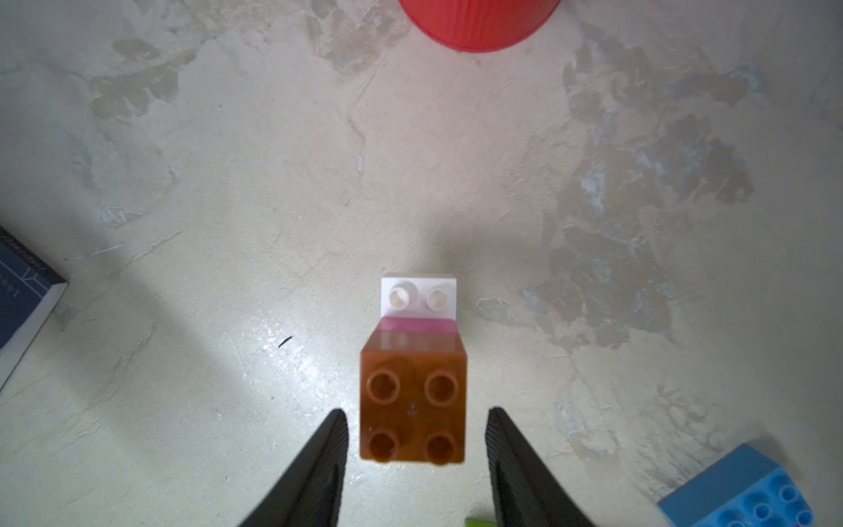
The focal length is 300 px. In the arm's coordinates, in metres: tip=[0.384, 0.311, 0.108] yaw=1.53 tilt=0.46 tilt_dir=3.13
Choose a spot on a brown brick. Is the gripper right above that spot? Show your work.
Brown brick: pixel (413, 400)
Where the gripper would land: (418, 430)
Error right in the image ≈ -0.002 m
Error up in the image ≈ 0.013 m
Image right, in the arm's axes = (cos(yaw), sin(yaw)) = (cos(1.53), sin(1.53)) = (0.041, 0.999)
Image up, in the arm's axes = (-sin(yaw), cos(yaw)) = (-0.999, 0.041)
Move = error right × image right + error up × image up = -0.002 × (0.041, 0.999) + 0.013 × (-0.999, 0.041) = (-0.013, -0.001) m
Target = tip + move = (0.384, 0.311) + (-0.013, -0.001) = (0.371, 0.310) m
Distance to move = √((-0.013)² + (-0.001)²) = 0.013 m
Lined up (within 0.02 m)? 0.013 < 0.02, so yes
